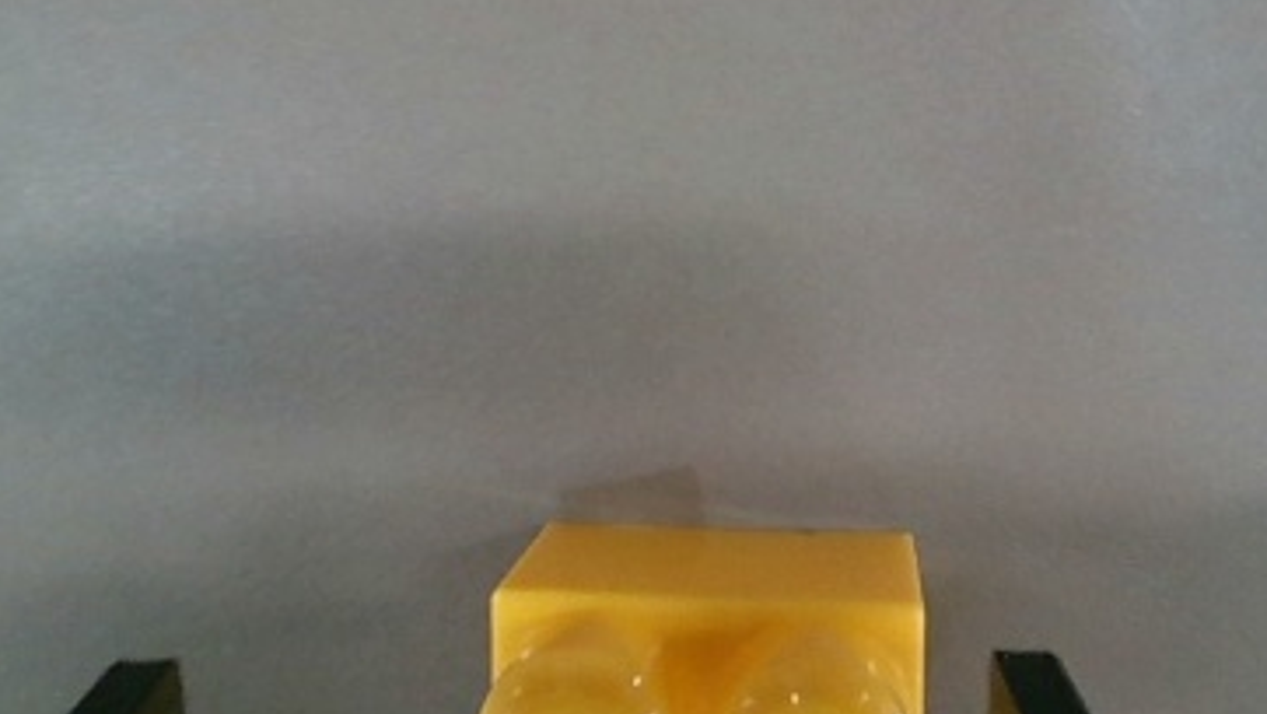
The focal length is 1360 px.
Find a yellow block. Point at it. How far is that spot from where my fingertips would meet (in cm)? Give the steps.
Where the fingertips would meet: pixel (594, 682), depth ≈ 16.4 cm
Yellow block: pixel (733, 670), depth ≈ 18.8 cm
Ahead = object depth - fingertip depth = 18.8 - 16.4 = 2.4 cm
Right of the fingertips ≈ 1.8 cm
Down from the fingertips ≈ 0.7 cm
Total distance = √(ahead² + right² + down²) = √(2.4² + 1.8² + 0.7²) = 3.1 cm
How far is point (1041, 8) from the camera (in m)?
0.222
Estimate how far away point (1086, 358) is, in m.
0.221
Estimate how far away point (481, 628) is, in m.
0.231
